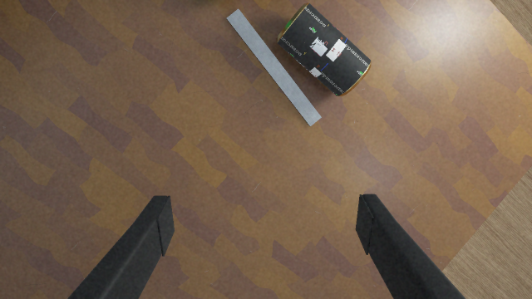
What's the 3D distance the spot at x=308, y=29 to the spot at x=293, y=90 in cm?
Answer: 9
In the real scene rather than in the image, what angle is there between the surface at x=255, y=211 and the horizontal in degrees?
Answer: 0
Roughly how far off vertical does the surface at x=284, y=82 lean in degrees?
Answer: 90
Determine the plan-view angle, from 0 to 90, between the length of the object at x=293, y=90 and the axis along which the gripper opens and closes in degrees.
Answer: 52
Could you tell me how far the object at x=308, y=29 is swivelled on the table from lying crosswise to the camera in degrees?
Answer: 40
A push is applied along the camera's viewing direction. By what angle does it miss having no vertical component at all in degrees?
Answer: 81
